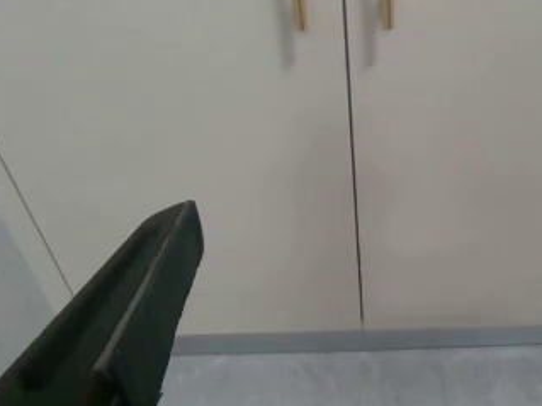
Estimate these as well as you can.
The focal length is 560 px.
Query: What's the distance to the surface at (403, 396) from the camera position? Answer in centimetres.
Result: It's about 80.9 cm away.
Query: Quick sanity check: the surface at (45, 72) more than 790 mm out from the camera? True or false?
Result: false
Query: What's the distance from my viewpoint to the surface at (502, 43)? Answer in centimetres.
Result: Approximately 50.5 cm.
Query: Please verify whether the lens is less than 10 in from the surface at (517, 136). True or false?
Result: false
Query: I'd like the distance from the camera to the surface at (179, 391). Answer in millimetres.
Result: 886 mm or so.
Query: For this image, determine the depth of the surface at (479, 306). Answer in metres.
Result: I'd estimate 0.722 m.
